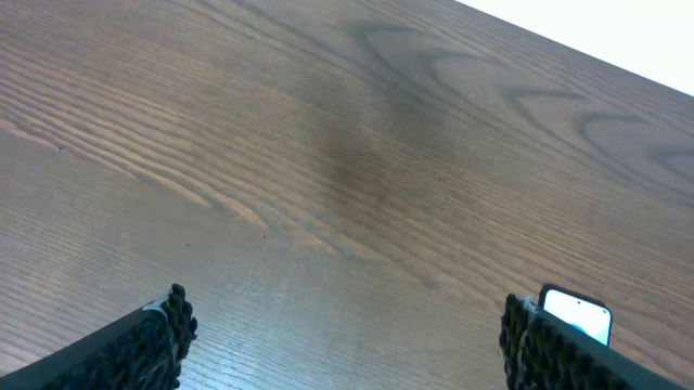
### Where does the phone seen at [577, 309] sit, left or right, with respect to the gripper?
Right

### Tell me how much farther the gripper must advance to line up with the phone seen at [577, 309]. [inches]
7.8 inches

